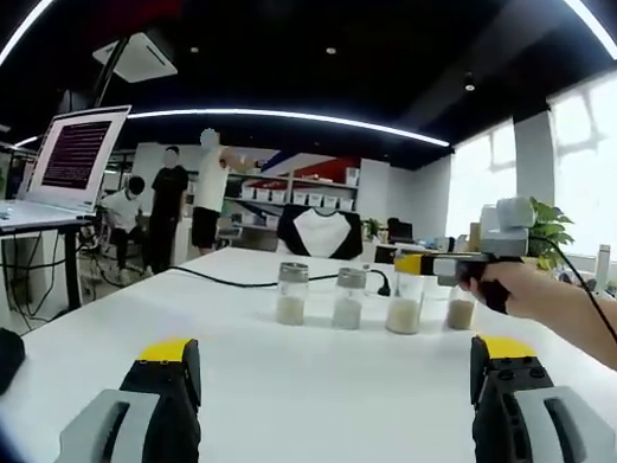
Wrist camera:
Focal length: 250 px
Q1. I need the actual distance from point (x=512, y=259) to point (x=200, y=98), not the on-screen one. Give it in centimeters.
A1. Roughly 420.9cm.

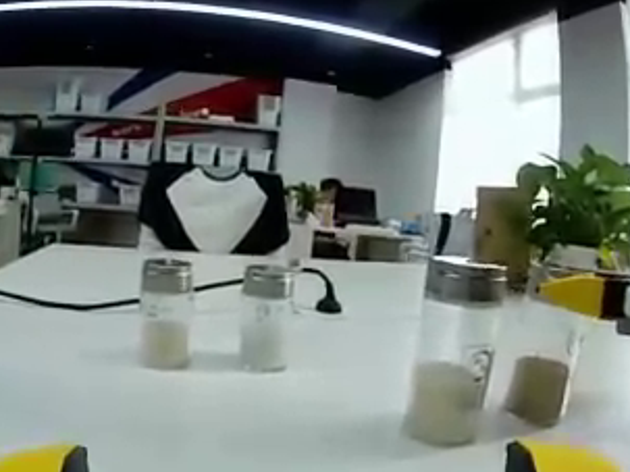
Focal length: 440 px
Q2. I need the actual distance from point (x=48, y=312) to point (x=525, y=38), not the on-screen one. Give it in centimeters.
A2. Roughly 378.4cm.

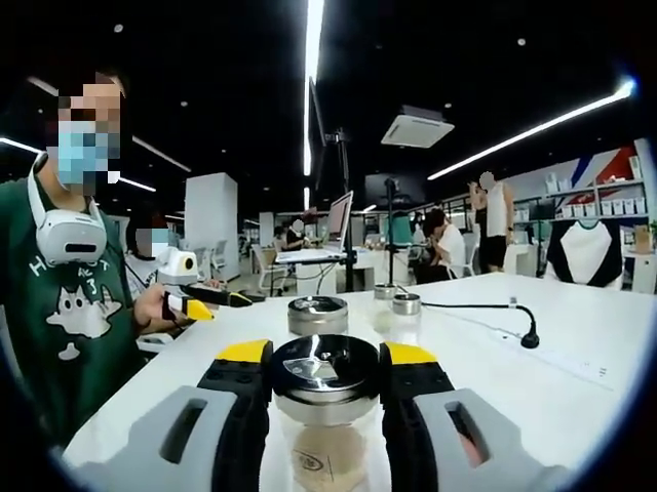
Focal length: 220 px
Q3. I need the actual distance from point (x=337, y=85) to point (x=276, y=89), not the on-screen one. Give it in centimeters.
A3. Roughly 70.6cm.

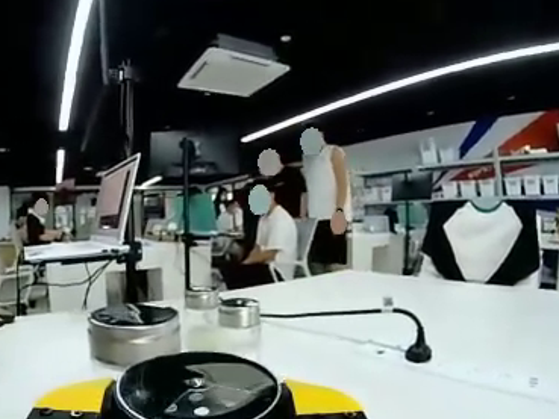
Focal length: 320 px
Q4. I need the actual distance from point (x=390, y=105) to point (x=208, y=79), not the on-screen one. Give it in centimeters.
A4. Roughly 300.8cm.

